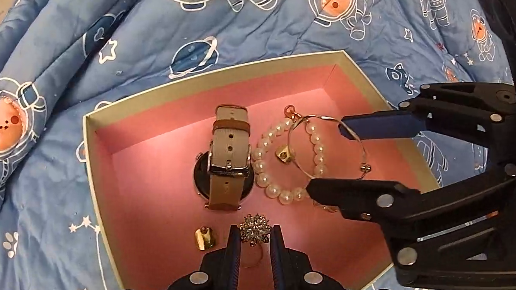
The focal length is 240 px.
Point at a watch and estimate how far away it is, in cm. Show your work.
Location: (229, 149)
Edge pixels: (208, 156), (250, 159)
Size in pixels = √((250 - 208)² + (159 - 156)²) = 42 px
Real size ≈ 1.9 cm
Distance from the camera = focal length × real size / size in pixels = 240 × 1.9 / 42 = 10.9 cm
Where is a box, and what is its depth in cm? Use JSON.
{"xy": [143, 142], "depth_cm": 15.7}
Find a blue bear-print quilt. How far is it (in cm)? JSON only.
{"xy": [128, 7], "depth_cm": 14.3}
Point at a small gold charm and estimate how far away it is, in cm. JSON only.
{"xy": [206, 239], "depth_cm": 13.5}
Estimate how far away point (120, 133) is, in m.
0.14
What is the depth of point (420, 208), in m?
0.07
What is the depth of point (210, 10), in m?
0.16
